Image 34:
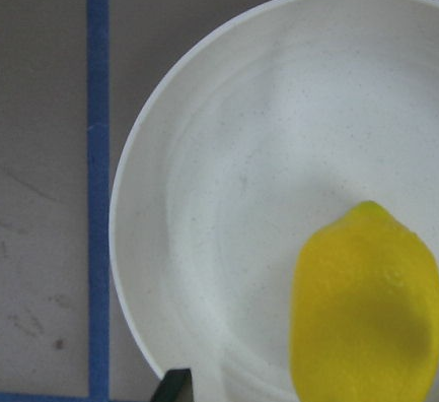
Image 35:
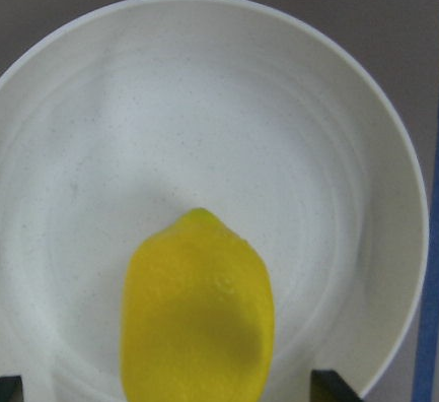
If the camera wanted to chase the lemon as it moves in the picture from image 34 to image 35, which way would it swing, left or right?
left
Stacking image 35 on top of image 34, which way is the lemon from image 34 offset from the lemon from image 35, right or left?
right
